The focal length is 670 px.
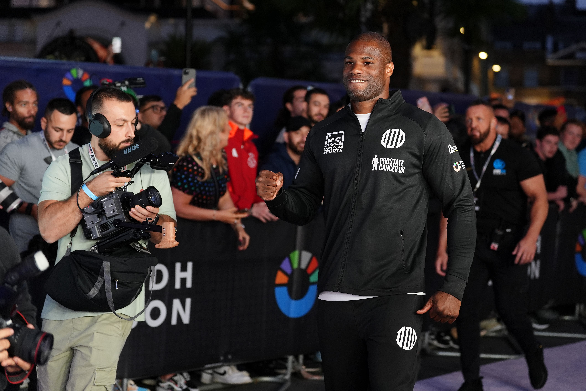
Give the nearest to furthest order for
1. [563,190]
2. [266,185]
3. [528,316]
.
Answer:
[266,185] → [528,316] → [563,190]

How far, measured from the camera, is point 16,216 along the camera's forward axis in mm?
4980

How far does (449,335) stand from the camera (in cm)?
736

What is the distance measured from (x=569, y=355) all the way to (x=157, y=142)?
540 cm

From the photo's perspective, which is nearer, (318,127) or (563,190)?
(318,127)

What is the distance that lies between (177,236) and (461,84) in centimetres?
3173

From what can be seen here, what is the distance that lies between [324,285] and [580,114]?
594 inches

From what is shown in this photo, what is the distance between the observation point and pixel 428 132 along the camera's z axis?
3359 mm

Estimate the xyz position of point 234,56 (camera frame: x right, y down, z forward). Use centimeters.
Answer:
(-198, -475, 2277)

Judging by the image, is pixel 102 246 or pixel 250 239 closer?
pixel 102 246

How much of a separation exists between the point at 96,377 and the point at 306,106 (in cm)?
436

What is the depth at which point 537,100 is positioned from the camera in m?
79.9

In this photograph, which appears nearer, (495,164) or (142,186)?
(142,186)

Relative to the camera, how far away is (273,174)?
3201mm

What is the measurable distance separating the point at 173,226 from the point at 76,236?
0.51 m

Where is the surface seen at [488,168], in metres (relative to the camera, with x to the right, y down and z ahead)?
(1.71, -0.23, 5.82)

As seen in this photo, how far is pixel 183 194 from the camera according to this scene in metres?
5.37

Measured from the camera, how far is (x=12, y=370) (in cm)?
247

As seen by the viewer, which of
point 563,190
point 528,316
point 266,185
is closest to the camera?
point 266,185

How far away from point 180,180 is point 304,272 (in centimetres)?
139

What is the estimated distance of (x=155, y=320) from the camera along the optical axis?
202 inches

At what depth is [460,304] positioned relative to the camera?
326cm

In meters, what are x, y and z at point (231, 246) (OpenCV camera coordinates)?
(-0.51, 0.42, 5.50)
